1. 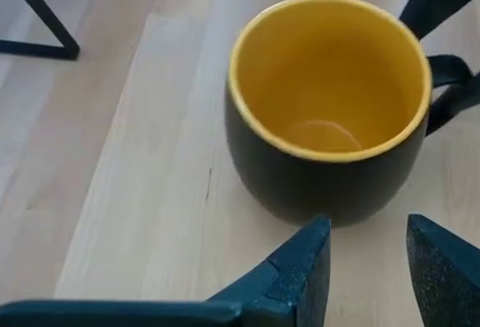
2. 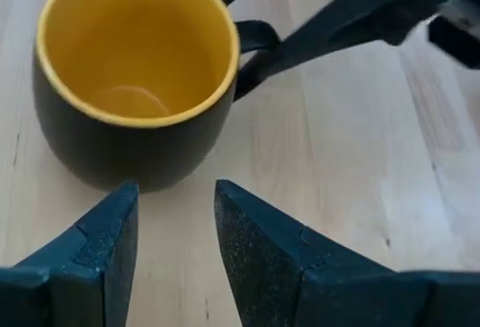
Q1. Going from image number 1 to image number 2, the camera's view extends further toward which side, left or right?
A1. Right

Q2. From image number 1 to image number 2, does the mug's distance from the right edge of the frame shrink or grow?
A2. Grow

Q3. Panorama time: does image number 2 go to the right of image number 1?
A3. Yes

